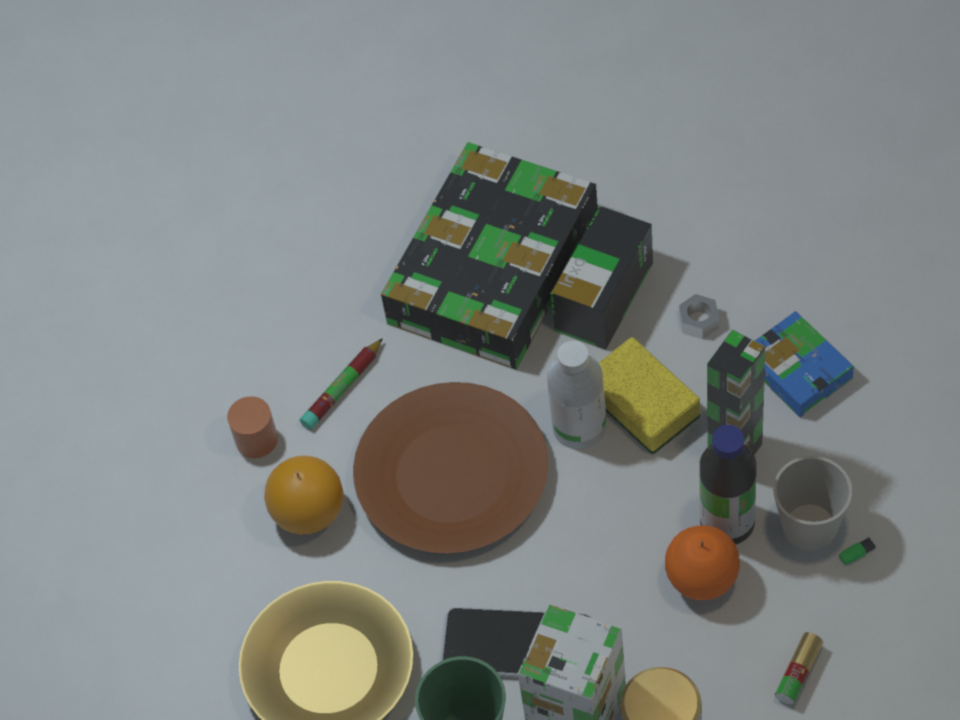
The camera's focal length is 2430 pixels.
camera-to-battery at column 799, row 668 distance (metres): 2.3
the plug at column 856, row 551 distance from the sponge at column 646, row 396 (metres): 0.3
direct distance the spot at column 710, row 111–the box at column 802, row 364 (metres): 0.4
